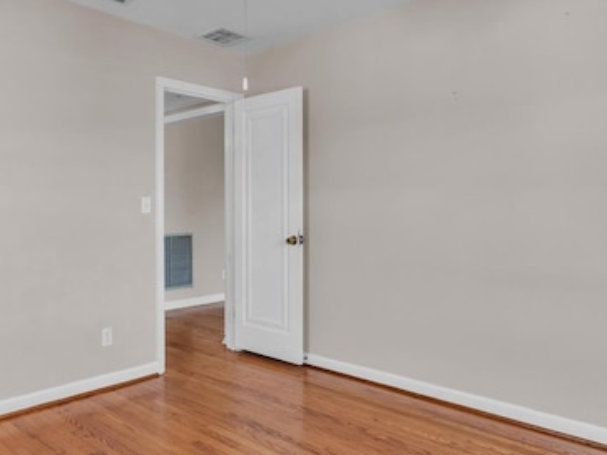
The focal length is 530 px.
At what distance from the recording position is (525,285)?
2956 millimetres

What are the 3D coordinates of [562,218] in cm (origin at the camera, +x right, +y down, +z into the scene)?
(133, -5, 282)

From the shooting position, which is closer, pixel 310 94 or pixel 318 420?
pixel 318 420

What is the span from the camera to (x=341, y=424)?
9.61ft

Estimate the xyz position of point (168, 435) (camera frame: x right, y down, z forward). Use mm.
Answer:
(-707, 1080, 2740)

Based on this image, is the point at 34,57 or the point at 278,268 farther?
the point at 278,268

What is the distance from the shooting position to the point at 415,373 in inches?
134

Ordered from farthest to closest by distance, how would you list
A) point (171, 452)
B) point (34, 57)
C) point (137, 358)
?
1. point (137, 358)
2. point (34, 57)
3. point (171, 452)

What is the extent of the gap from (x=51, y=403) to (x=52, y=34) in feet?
7.32

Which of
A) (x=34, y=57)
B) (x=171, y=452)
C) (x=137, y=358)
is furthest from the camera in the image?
(x=137, y=358)

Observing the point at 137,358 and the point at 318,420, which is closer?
the point at 318,420

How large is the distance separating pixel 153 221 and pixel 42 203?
31.0 inches

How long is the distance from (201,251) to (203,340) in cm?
184

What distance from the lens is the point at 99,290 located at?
3403mm

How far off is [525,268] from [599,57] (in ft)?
3.67

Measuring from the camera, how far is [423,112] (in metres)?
3.34

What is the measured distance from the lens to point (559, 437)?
280 centimetres

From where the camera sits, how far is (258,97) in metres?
4.10

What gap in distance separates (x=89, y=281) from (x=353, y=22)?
97.2 inches

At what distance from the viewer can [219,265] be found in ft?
21.5

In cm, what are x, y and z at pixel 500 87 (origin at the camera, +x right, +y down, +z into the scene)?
(109, -78, 302)

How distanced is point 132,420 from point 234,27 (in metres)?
2.63

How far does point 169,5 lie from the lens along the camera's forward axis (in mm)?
3282
